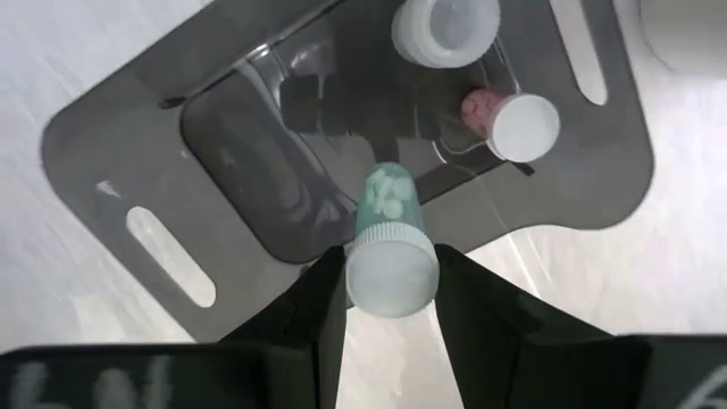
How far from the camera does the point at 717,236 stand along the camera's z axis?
22.5cm

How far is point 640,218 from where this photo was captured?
22.1 cm

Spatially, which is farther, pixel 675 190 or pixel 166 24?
pixel 675 190

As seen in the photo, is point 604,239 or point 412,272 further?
point 604,239

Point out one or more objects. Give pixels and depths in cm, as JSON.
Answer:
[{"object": "dark grey bin", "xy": [135, 148], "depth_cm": 21.1}]

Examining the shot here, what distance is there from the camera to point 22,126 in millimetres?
208

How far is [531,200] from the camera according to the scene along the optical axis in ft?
0.711

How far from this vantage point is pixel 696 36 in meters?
0.158

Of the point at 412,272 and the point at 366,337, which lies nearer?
the point at 412,272

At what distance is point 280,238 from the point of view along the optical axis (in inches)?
8.93

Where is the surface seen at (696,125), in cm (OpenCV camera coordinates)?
(18.3, -4.3, 20.0)

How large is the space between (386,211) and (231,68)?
134 mm

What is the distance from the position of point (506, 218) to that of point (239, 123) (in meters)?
0.164

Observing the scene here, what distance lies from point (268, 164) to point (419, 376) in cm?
18.9

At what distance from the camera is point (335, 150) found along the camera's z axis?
206mm

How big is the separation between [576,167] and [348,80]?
137 mm

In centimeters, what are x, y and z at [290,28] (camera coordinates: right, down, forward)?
(-3.5, -8.7, 18.4)

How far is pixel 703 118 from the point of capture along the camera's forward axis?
0.649ft
